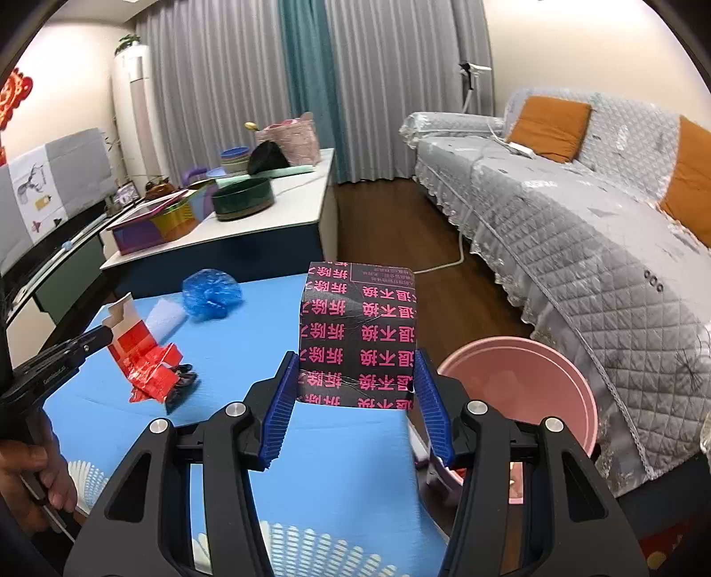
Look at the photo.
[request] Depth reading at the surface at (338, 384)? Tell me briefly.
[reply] Roughly 4.3 inches.
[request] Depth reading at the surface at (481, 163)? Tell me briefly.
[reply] Roughly 31.6 inches.
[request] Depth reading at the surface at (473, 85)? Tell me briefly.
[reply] Roughly 60.0 inches.
